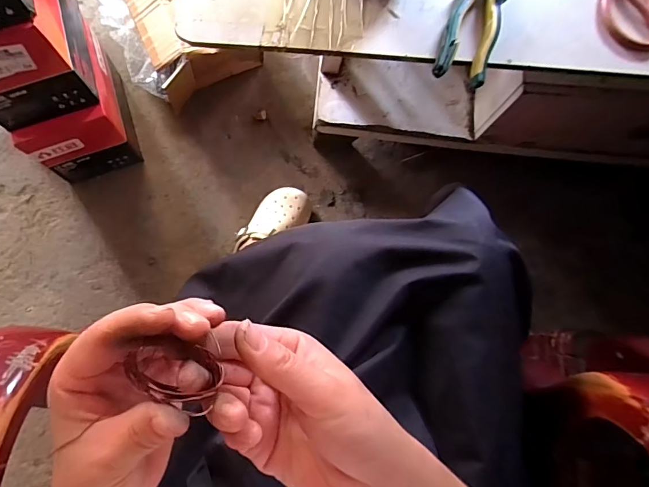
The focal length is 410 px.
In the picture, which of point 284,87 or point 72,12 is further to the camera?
point 284,87

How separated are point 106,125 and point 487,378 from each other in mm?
755

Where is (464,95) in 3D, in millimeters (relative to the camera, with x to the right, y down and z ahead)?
(281, -306, 899)

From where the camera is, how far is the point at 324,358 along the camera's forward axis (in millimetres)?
241

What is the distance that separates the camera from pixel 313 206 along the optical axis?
3.022ft

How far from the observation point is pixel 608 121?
2.644 feet

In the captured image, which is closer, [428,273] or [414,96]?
[428,273]

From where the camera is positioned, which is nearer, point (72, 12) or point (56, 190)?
point (72, 12)

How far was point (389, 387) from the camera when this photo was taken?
16.03 inches

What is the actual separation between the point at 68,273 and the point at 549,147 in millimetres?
1029

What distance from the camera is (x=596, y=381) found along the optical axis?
1.448 ft

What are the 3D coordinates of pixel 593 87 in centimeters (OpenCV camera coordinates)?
(43.4, -25.7, 74.4)

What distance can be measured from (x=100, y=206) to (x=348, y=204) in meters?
0.552

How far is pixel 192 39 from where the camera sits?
492 millimetres

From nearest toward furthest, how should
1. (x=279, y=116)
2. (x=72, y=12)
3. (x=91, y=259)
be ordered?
(x=72, y=12) → (x=91, y=259) → (x=279, y=116)

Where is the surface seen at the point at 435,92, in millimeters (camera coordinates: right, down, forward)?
(223, -315, 895)

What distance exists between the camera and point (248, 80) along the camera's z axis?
95.9 cm

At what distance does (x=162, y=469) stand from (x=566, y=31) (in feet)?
2.061

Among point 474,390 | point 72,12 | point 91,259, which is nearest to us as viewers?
point 474,390

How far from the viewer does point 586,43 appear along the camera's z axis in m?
0.538

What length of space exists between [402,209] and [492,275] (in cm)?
55.1

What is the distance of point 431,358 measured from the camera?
405mm
